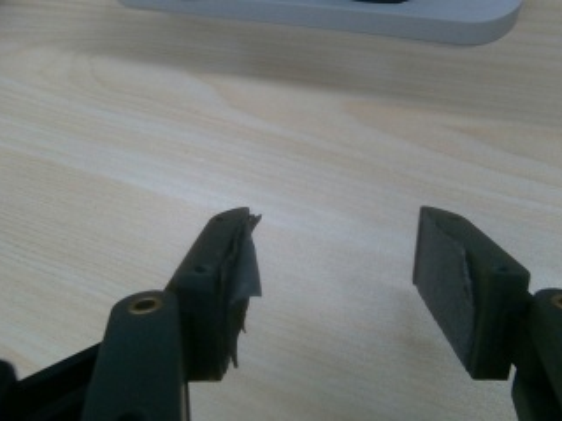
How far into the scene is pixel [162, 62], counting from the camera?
Maybe 209mm.

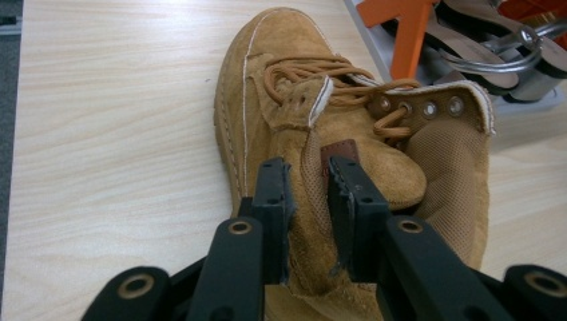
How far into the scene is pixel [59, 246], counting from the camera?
Maybe 201mm.

